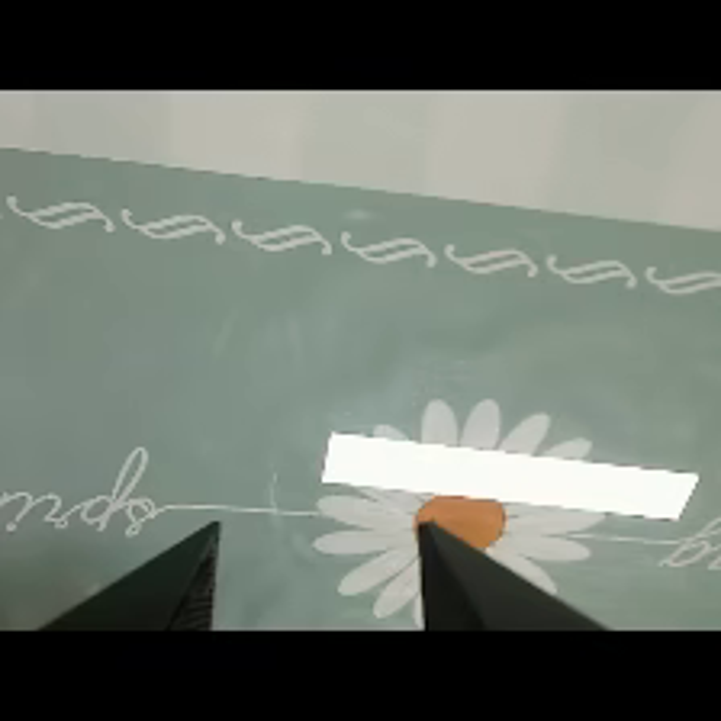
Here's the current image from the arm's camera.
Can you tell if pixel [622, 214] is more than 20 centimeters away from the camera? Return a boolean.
True
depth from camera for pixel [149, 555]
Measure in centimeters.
31.2 centimeters
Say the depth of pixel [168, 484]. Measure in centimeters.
29.4 centimeters
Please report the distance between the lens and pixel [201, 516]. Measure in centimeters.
30.3 centimeters
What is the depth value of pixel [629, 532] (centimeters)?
31.9 centimeters
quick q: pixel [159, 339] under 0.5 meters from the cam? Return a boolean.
True
